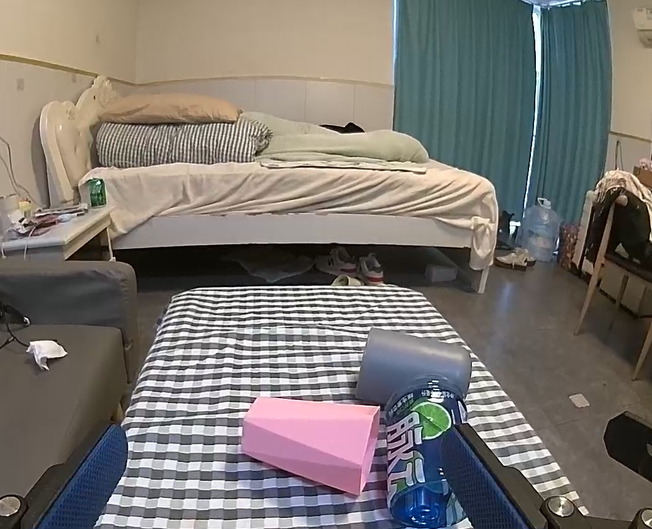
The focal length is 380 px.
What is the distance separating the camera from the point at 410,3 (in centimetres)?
269.4

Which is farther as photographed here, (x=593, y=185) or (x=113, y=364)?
(x=593, y=185)

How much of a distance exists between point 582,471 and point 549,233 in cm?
218.6

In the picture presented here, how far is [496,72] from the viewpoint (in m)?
3.006

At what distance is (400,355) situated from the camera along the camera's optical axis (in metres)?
0.328

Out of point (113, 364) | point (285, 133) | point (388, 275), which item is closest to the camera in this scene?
point (113, 364)

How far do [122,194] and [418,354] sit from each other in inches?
59.63

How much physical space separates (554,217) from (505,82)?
1.441 metres

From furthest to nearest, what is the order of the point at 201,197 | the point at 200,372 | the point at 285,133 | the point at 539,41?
1. the point at 539,41
2. the point at 285,133
3. the point at 201,197
4. the point at 200,372

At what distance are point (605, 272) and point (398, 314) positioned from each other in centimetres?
238.1

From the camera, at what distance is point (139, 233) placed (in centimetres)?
151.3

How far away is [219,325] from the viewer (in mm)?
470

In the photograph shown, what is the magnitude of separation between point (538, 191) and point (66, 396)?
3.949 meters

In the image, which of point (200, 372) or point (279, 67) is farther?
point (279, 67)

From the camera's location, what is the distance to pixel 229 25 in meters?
2.517

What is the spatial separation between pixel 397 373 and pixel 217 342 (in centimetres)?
21.6

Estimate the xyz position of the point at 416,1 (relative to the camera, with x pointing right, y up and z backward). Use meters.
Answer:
(0.842, 2.312, -2.692)

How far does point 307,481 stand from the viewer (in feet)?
0.848

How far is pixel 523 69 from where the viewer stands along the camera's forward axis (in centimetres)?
303.3

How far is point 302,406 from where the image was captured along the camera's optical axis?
0.265 meters

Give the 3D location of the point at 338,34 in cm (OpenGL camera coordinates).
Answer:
(14.8, 188.9, -271.8)

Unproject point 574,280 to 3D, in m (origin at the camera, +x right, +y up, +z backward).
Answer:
(1.810, -0.045, -2.350)

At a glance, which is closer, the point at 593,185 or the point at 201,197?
the point at 201,197
